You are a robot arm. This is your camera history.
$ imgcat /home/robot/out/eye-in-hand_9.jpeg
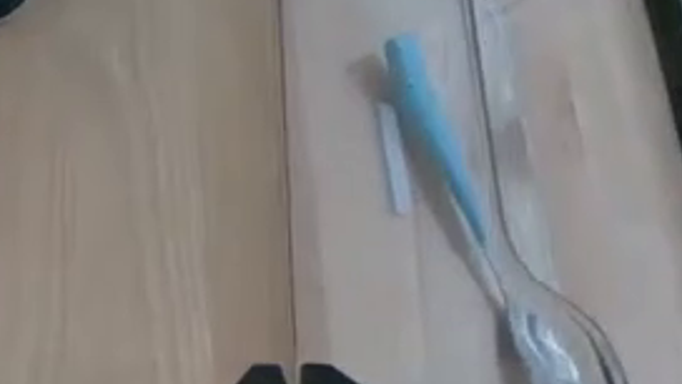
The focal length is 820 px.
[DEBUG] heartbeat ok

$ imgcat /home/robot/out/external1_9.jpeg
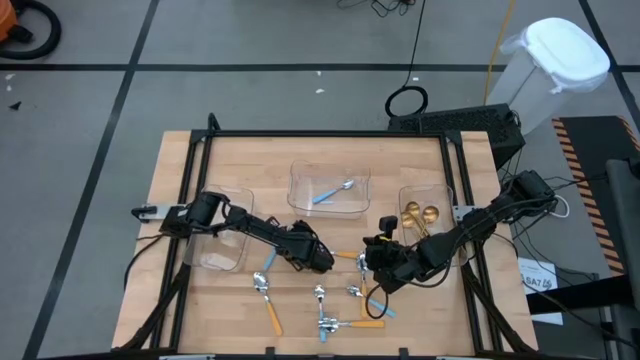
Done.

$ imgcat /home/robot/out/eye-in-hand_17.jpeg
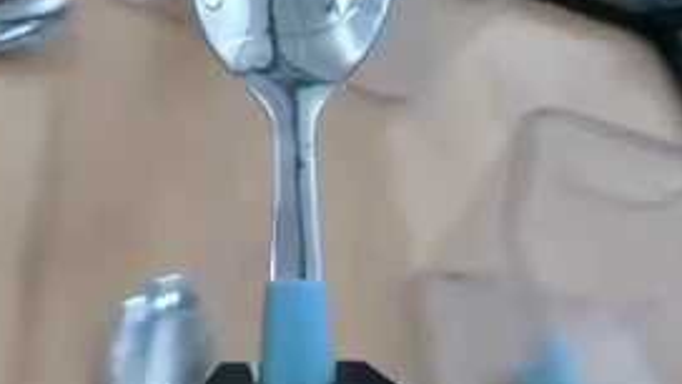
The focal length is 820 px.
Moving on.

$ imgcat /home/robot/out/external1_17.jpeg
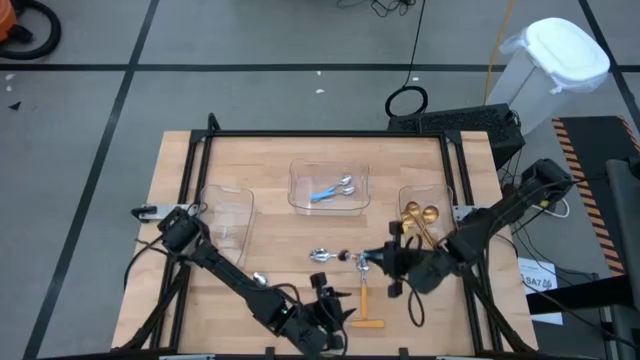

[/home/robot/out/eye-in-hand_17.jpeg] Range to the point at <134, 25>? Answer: I'd say 44.7 centimeters.
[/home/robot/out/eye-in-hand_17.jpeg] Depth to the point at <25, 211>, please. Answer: I'd say 33.3 centimeters.
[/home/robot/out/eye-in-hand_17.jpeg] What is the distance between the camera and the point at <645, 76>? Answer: Roughly 68.9 centimeters.
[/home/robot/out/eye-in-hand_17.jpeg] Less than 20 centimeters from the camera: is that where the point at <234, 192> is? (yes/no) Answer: No.
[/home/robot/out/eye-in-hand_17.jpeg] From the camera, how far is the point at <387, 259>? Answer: 41.8 centimeters, roughly.
